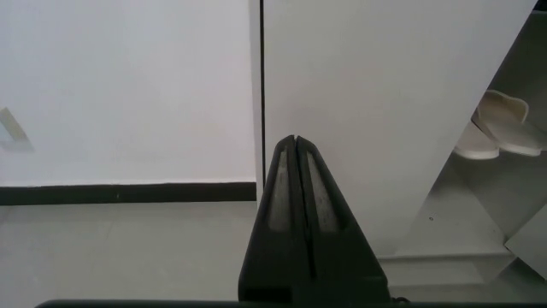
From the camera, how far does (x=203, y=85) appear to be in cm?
55.3

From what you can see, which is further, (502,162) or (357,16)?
(502,162)

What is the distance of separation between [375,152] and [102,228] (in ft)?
2.293

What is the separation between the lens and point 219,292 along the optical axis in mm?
598

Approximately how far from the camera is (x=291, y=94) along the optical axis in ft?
0.833

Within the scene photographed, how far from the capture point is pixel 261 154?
0.928 ft

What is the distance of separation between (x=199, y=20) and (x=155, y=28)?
0.262 ft

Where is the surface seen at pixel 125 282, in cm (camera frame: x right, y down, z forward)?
(-32.6, 27.8, 61.0)

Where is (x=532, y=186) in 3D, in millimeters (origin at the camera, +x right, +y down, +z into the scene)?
(454, 54, 488)

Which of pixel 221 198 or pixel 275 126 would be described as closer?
pixel 275 126

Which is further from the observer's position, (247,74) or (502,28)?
(247,74)

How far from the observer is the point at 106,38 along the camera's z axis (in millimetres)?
489

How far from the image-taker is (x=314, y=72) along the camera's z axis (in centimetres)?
24.3

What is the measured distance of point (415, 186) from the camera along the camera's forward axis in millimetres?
365

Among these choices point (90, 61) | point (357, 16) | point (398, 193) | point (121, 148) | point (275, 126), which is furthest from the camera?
point (121, 148)

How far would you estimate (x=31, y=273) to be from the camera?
624 millimetres

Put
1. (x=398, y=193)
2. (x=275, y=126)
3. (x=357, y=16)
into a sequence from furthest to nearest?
(x=398, y=193)
(x=275, y=126)
(x=357, y=16)

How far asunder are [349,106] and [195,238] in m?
0.556

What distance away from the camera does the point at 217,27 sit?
483 mm

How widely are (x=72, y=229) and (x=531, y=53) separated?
1.051 meters

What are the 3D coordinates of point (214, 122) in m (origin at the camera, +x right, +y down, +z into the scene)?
(-0.130, -0.074, 0.613)

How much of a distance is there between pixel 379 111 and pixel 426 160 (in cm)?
10.7

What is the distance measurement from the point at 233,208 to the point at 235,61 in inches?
15.47
